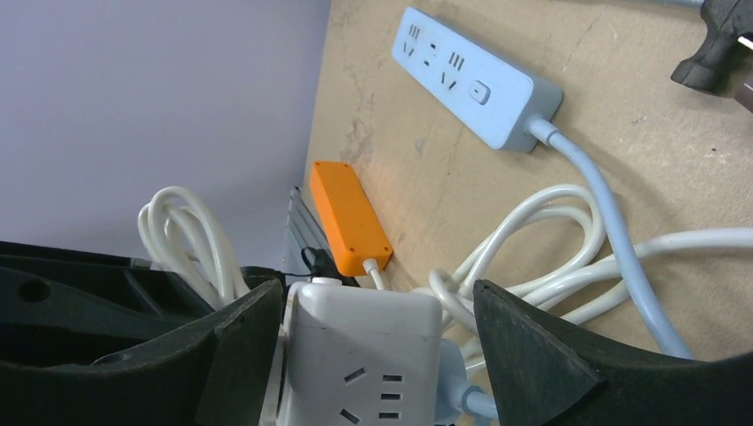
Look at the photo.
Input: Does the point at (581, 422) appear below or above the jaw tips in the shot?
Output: below
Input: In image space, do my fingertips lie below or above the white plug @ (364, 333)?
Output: above
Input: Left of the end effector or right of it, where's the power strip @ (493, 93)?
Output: right
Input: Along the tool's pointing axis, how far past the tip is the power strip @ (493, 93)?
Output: 123 mm
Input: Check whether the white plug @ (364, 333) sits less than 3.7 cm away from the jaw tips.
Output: yes
